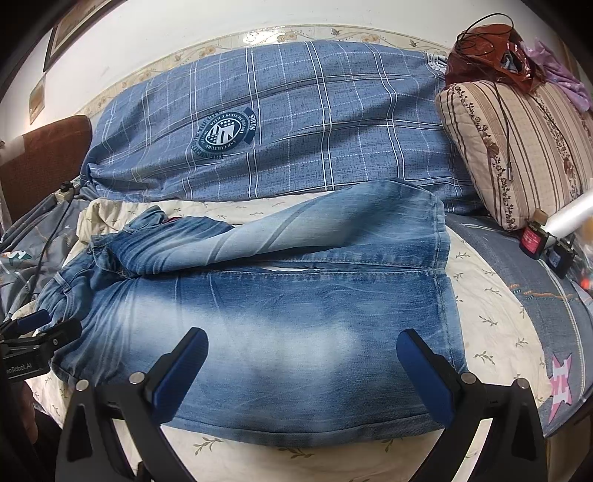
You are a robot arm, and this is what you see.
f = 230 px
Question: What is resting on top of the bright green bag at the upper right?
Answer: The bag at the upper right is reddish-brown rather than bright green.

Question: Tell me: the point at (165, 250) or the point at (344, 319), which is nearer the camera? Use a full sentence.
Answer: Of the point at (165, 250) and the point at (344, 319), the shallower in depth is the point at (344, 319).

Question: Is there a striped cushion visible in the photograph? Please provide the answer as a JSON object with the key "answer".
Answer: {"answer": "yes"}

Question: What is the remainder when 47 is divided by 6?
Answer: The remainder is 5.

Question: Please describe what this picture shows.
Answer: The picture shows folded blue denim jeans lying on a pale, leaf-patterned fabric in front of a blue checked cloth, with a striped cushion and a reddish-brown bag at the upper right and dark gripper fingers in the foreground.

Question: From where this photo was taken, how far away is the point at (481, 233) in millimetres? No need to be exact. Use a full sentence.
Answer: From the lens, the point at (481, 233) is about 312 millimeters away.

